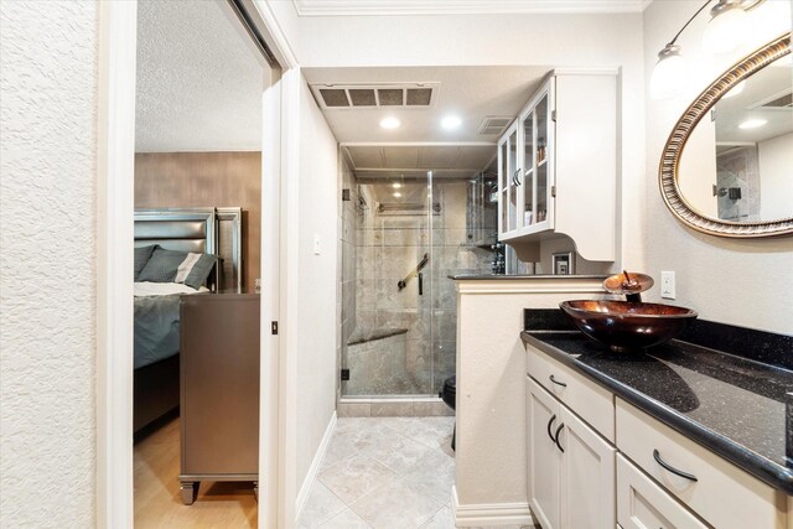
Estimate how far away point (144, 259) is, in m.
3.062
